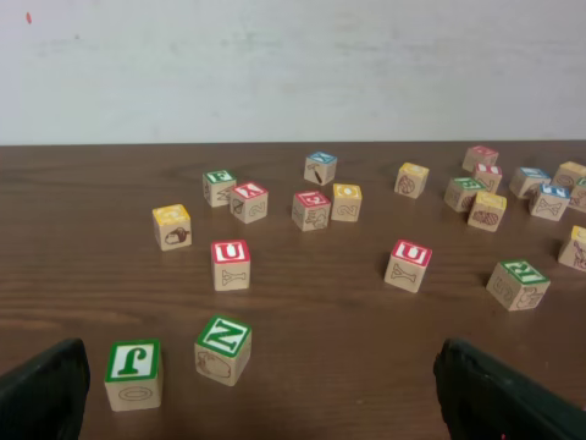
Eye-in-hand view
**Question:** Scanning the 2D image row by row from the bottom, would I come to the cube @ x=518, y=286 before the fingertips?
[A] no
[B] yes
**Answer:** A

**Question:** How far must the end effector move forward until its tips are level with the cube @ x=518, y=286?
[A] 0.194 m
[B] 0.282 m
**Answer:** A

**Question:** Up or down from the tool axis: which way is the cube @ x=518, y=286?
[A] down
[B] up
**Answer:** A

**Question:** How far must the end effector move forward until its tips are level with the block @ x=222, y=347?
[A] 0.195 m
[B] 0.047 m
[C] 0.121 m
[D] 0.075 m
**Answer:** C

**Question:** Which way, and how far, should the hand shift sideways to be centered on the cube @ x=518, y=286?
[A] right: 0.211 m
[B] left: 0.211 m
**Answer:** A

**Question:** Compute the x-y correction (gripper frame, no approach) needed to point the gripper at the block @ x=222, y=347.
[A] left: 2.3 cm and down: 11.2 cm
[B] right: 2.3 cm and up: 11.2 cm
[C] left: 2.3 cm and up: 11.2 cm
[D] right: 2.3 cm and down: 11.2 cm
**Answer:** A

